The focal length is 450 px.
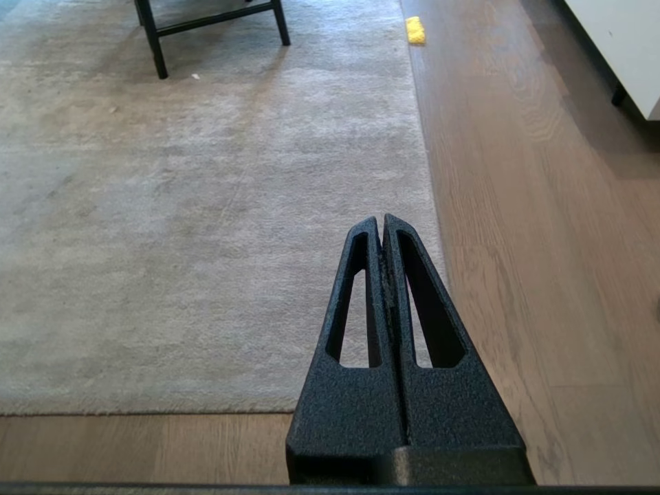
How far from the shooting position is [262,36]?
4.833 ft

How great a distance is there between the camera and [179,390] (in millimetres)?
752

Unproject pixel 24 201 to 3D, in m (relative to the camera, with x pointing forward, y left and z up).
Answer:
(1.045, 0.714, 0.106)

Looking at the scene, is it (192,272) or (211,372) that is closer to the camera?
(211,372)

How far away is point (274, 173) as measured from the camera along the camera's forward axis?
3.492 ft

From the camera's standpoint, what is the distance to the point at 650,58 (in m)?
0.948

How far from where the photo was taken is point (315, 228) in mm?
953

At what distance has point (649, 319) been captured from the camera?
781mm

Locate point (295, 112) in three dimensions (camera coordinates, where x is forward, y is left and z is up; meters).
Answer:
(1.209, 0.094, 0.365)

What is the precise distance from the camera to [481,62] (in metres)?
1.331

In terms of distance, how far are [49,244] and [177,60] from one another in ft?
2.433

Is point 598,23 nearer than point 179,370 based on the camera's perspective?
No

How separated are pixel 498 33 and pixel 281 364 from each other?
4.238 ft

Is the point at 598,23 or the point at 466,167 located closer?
the point at 466,167

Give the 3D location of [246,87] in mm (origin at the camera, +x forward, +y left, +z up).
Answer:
(1293, 242, 461)

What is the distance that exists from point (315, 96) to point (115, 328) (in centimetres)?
79.8

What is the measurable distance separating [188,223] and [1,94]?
2.801 ft

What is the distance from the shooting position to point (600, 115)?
1.150m

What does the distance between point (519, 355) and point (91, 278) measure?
2.736 feet

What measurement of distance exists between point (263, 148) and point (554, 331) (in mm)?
777

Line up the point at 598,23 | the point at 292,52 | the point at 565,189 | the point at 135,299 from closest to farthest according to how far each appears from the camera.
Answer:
the point at 135,299 → the point at 565,189 → the point at 598,23 → the point at 292,52

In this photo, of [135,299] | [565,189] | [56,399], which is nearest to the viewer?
[56,399]

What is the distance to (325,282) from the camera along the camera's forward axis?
2.842 ft
